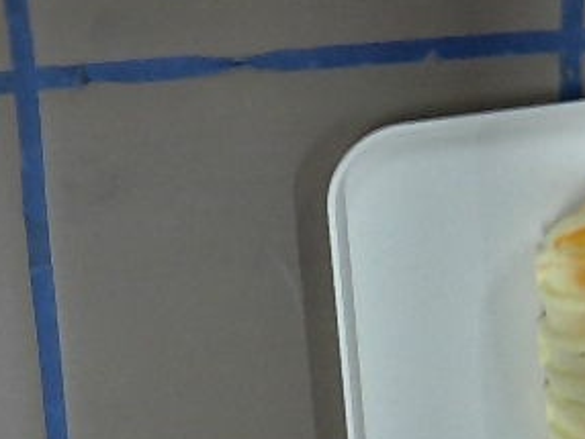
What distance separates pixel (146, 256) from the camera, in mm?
421 mm
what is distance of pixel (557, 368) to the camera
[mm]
439 mm
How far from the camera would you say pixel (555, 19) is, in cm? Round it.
43 cm
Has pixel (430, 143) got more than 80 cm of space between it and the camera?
no
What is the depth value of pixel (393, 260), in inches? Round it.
17 in
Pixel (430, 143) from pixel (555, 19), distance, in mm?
75 mm
